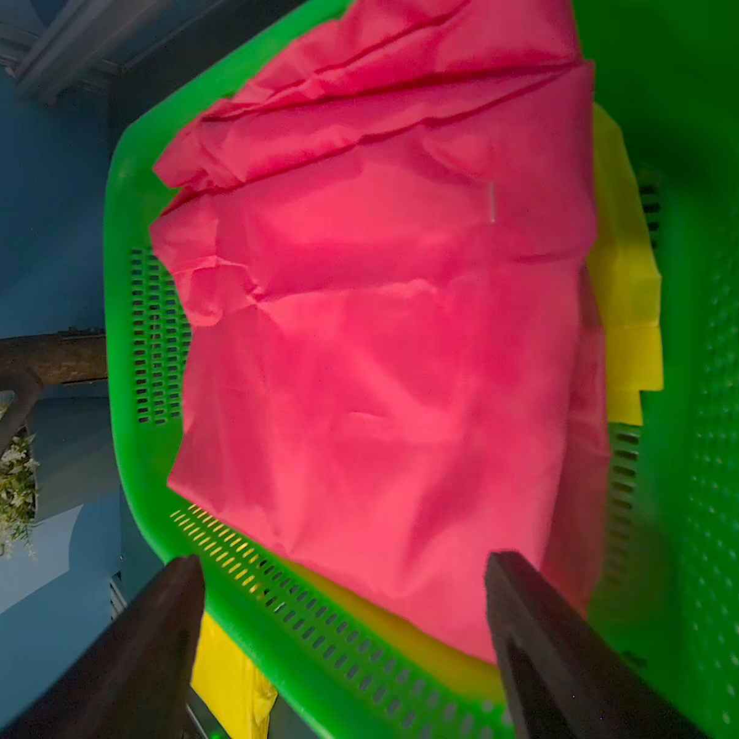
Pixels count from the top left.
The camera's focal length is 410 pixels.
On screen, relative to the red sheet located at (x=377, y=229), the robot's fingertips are lower.
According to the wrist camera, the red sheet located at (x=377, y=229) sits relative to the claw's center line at 61 mm up.
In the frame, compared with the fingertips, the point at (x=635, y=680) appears lower.
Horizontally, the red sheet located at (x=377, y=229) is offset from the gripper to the right.
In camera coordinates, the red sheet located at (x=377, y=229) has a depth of 145 mm.
